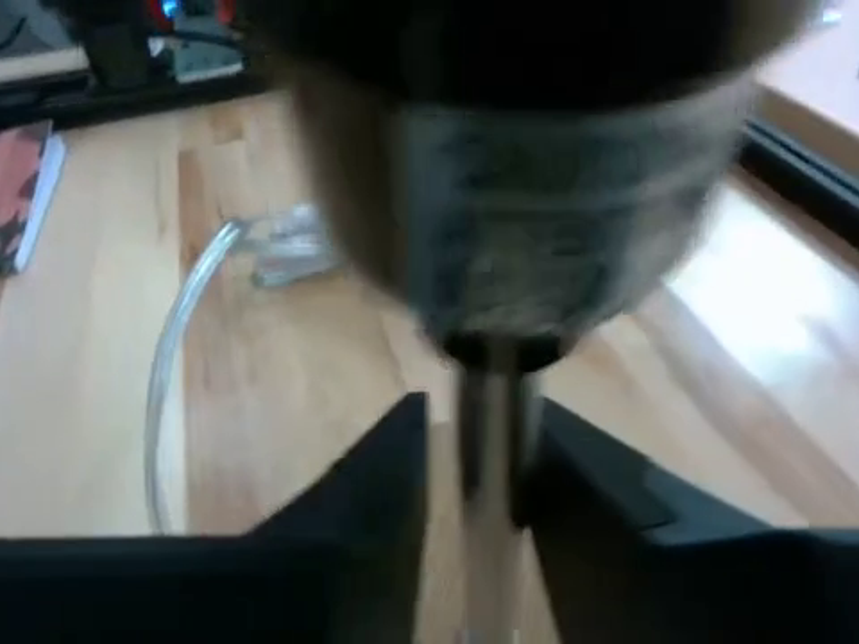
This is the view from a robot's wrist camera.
Input: Find: distance between gripper tips and the stem at (487, 430).
Output: 2.4 centimeters
